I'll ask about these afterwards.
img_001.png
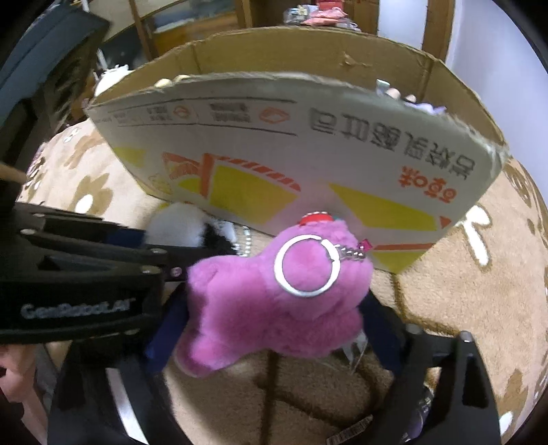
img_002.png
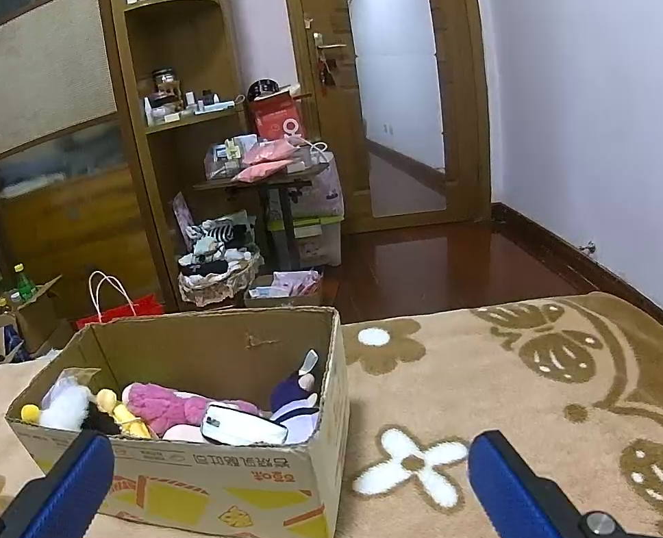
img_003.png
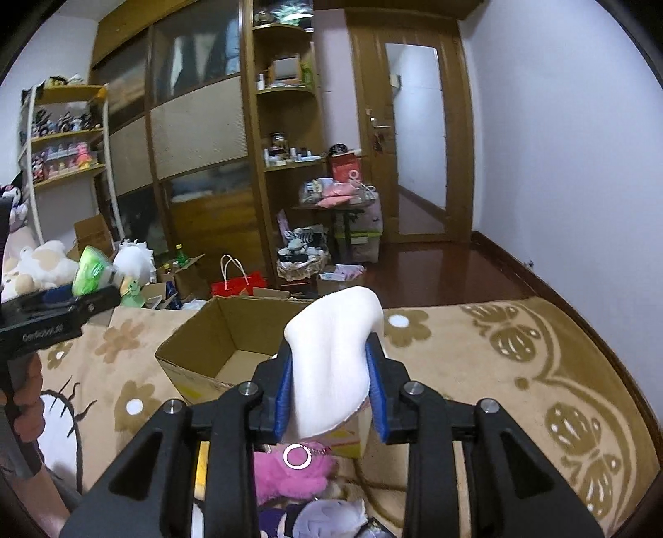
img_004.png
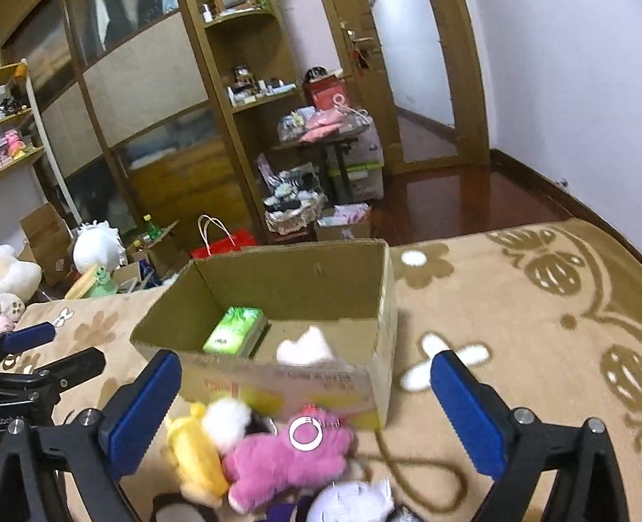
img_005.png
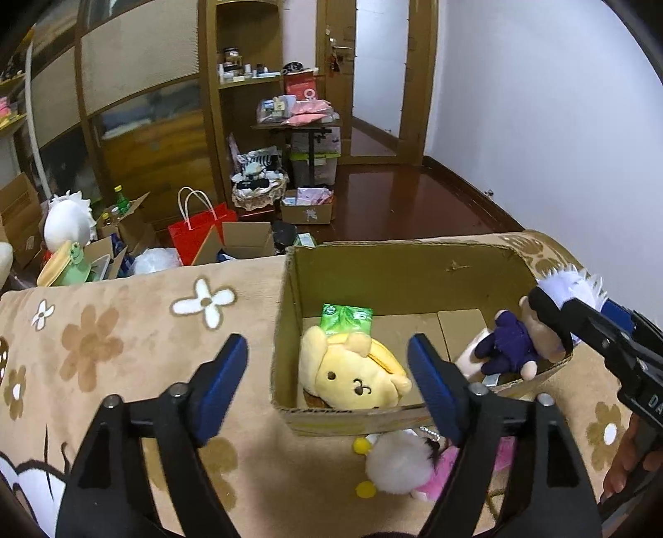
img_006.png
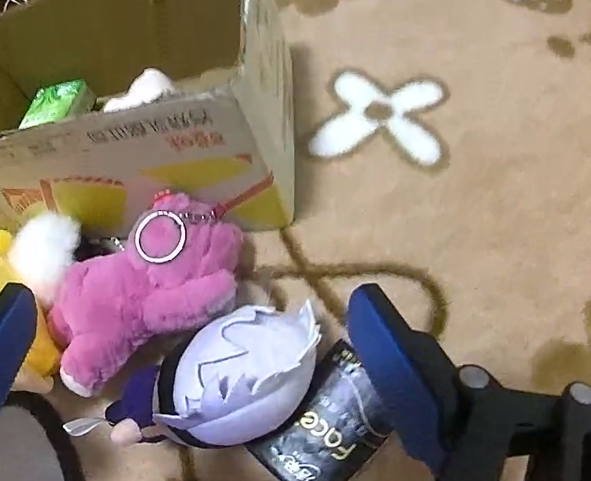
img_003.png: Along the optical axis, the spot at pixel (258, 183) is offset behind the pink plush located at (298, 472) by 1058mm.
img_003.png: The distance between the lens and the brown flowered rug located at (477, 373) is 291mm.
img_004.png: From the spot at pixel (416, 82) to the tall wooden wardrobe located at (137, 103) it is 1605mm.
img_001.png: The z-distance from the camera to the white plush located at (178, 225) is 111mm.
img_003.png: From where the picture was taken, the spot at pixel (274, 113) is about 1273mm away.
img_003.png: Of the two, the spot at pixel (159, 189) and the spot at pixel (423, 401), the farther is the spot at pixel (159, 189).
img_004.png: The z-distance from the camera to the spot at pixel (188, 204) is 1465mm.
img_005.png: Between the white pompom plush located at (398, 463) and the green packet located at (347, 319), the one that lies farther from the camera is the green packet.
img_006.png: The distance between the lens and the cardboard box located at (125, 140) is 167mm.
